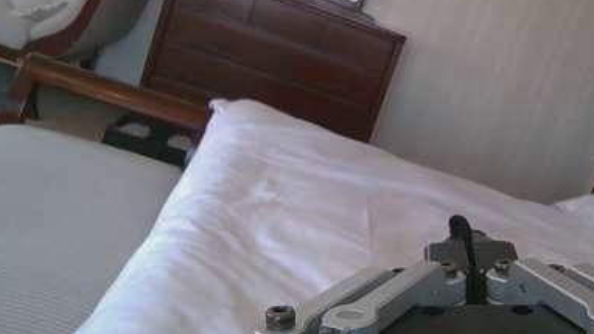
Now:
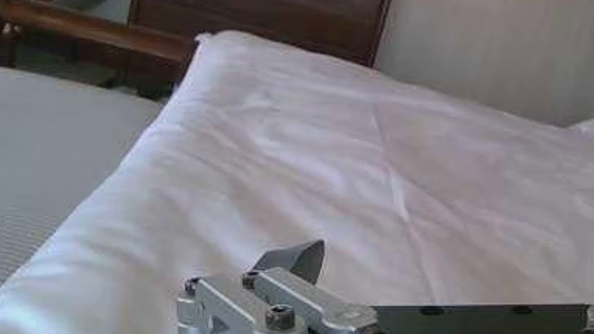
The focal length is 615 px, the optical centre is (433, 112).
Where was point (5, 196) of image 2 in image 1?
[34, 274]
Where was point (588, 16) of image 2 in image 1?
[589, 80]
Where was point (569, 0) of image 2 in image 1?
[571, 64]
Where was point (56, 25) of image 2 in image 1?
[85, 89]
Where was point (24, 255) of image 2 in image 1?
out of view
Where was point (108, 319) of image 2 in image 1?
out of view
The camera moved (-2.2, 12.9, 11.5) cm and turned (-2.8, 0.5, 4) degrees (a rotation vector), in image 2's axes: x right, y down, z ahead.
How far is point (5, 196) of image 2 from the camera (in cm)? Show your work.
In image 1: (34, 274)
Lens distortion: small
With the camera's turn undone = (34, 274) rotated by (2.8, -0.5, -4) degrees = (43, 270)
Disparity in y = 270 − 196 = 74 px
Pixels from centre = 270 − 112 = 158 px
Depth = (focal length × move down − pixels from centre × move ahead) ÷ disparity = (615 × 12.9 − 158 × 11.5) ÷ 74 = (7933.5 − 1817) ÷ 74 = 6116.5 ÷ 74 = 82.7 cm
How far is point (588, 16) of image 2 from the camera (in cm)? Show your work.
In image 1: (589, 80)
Lens distortion: small
With the camera's turn undone = (589, 80) rotated by (2.8, -0.5, -4) degrees = (580, 39)
Disparity in y = 39 − 16 = 23 px
Pixels from centre = 39 − 112 = -73 px
Depth = (focal length × move down − pixels from centre × move ahead) ÷ disparity = (615 × 12.9 − (-73) × 11.5) ÷ 23 = (7933.5 − (-839.5)) ÷ 23 = 8773 ÷ 23 = 381.4 cm
